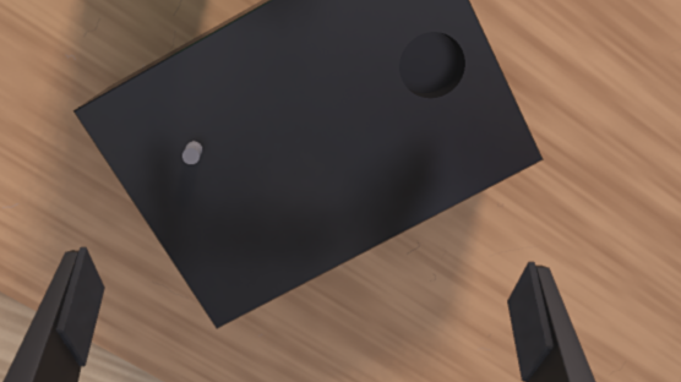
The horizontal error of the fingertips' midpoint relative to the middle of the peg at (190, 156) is 3.2 cm.
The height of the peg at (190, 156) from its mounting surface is 0.7 cm.
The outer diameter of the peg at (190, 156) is 0.4 cm.
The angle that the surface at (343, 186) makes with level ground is 0 degrees.
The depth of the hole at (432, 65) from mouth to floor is 0.8 cm.
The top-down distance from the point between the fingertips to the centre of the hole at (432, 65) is 5.1 cm.
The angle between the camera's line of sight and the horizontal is 71 degrees.
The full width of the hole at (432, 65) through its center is 1.7 cm.
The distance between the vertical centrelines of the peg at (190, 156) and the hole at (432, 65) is 6.6 cm.
